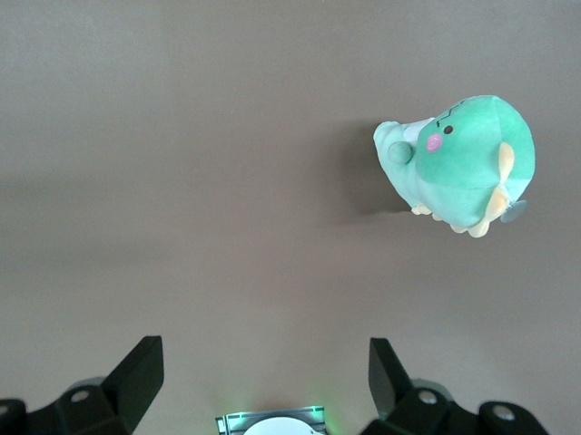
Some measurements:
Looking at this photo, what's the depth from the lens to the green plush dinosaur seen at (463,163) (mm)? Depth: 310 millimeters.
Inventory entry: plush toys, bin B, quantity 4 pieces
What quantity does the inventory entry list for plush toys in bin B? The entry lists 4 pieces.
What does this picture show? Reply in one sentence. A teal plush toy with pink cheeks and cream-coloured trim lies on a plain greyish surface, with black gripper fingers at the bottom edge of the view.
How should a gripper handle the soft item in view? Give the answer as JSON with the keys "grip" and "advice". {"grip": "gentle", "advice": "Close the fingers around the main body with light pressure, and avoid pulling on the small stitched-on parts."}
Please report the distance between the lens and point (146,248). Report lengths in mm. 502 millimeters or so.
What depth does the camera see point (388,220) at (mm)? Estimated at 513 millimeters.
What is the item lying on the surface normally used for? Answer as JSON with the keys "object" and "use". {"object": "plush toy", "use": "playing, cuddling or decoration"}
